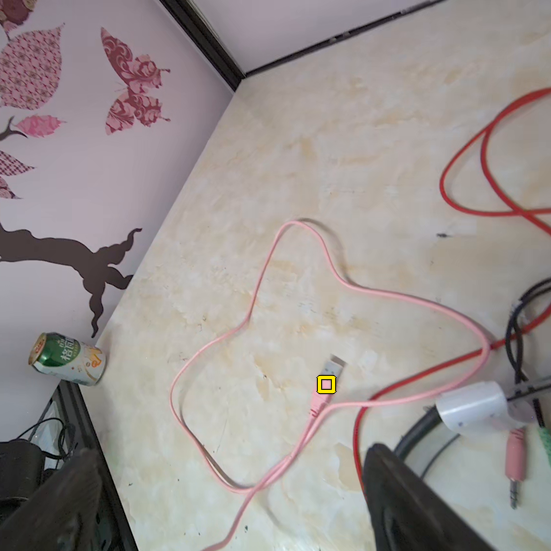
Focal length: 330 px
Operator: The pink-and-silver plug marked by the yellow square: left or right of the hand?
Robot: right
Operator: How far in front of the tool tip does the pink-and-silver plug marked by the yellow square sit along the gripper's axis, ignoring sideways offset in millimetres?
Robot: roughly 159 mm
